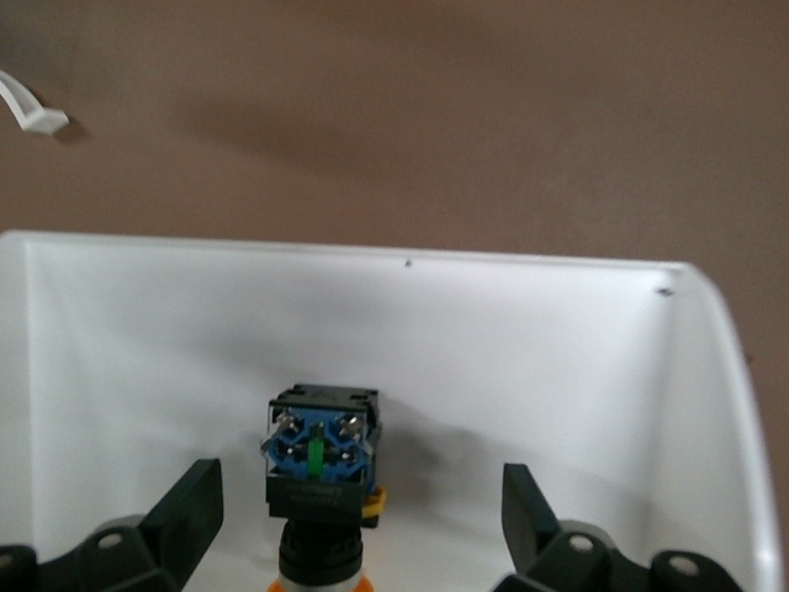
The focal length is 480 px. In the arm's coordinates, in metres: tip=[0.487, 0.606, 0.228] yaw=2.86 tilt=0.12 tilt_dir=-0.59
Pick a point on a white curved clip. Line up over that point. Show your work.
White curved clip: pixel (33, 117)
Spot straight below the gripper: (366, 471)
Offset right in the image ≈ -0.303 m
Offset up in the image ≈ 0.189 m
Image right, in the arm's axes = (cos(yaw), sin(yaw)) = (cos(2.86), sin(2.86)) = (-0.961, 0.278)
Image up, in the arm's axes = (-sin(yaw), cos(yaw)) = (-0.278, -0.961)
Move = offset right × image right + offset up × image up = -0.303 × (-0.961, 0.278) + 0.189 × (-0.278, -0.961) = (0.239, -0.266) m
Target = tip + move = (0.487, 0.606) + (0.239, -0.266) = (0.726, 0.340) m
Distance to move = √(0.239² + (-0.266)²) = 0.358 m
Lined up before the move (within 0.02 m)? 0.358 ≥ 0.02, so no
